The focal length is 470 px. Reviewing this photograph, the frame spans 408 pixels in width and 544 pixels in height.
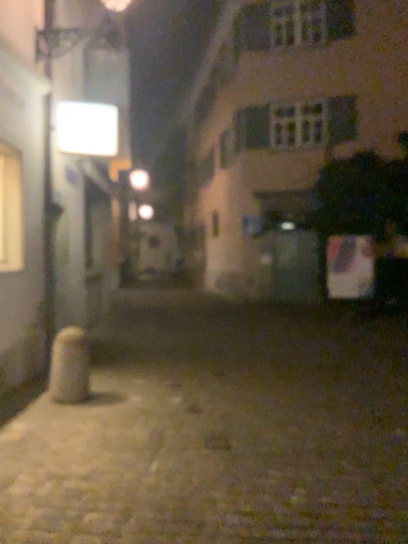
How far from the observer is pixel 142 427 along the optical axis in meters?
3.91

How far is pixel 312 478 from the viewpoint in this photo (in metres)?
3.15

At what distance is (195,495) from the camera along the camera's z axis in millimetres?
2854

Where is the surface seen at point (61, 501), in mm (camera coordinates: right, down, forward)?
(-831, 1383, 2740)

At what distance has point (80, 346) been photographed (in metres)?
4.58

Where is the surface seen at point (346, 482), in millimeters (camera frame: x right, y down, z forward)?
(958, 1447, 3121)

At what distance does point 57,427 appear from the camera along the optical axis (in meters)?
3.81

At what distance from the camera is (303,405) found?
15.2 feet

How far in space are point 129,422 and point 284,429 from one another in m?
1.33

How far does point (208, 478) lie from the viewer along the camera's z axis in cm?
308

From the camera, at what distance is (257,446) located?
11.9 ft

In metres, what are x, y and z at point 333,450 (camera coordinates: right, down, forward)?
(1.01, 1.43, 3.62)

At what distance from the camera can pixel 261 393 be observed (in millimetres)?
4992

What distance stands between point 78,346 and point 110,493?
6.35 ft
